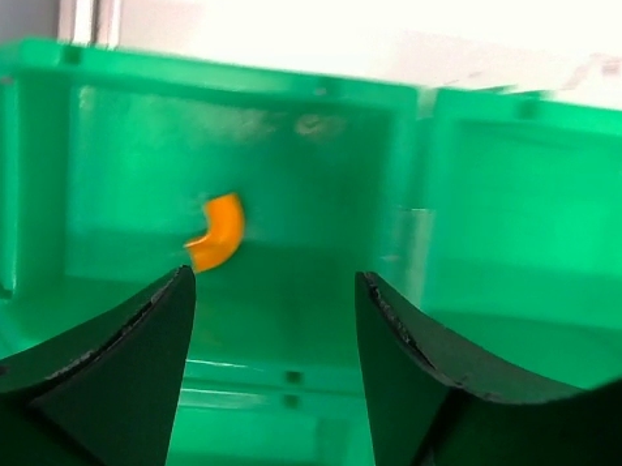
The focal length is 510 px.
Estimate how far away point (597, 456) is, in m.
0.038
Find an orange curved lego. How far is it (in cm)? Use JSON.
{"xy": [219, 233], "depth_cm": 25.7}
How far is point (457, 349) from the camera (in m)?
0.088
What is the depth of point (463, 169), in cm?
26.3
